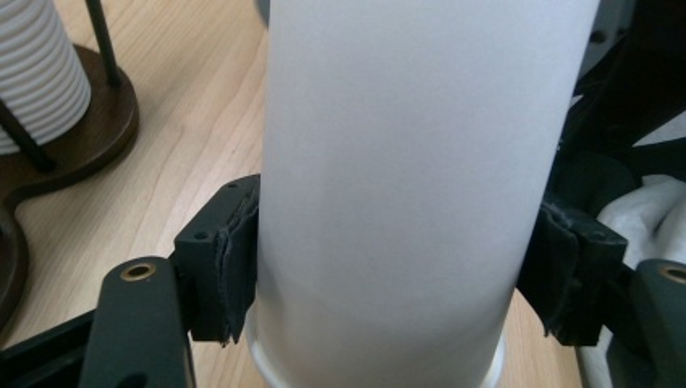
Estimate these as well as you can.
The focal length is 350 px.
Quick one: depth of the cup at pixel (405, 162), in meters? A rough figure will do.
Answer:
0.06 meters
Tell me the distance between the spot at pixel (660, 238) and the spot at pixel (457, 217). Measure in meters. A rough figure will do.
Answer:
0.27 meters
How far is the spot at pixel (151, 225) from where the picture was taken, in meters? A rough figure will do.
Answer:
0.18 meters
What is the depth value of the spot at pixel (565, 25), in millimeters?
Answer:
55 millimeters
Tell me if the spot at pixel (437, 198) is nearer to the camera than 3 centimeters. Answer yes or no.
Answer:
no
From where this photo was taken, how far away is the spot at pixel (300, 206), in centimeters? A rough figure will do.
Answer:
7 centimeters
